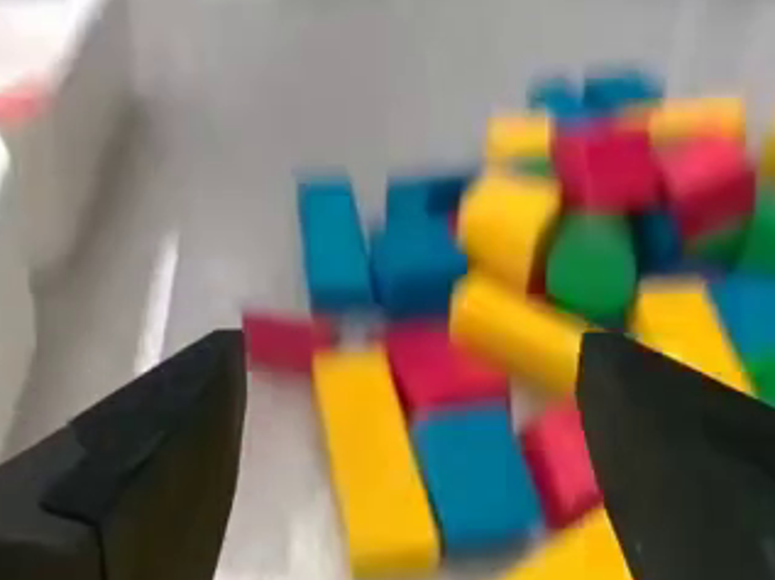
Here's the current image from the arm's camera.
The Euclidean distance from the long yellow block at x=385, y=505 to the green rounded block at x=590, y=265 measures 11.4 cm.
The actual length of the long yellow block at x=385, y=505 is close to 7.6 cm.
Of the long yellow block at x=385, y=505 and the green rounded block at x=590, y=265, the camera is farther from the green rounded block.
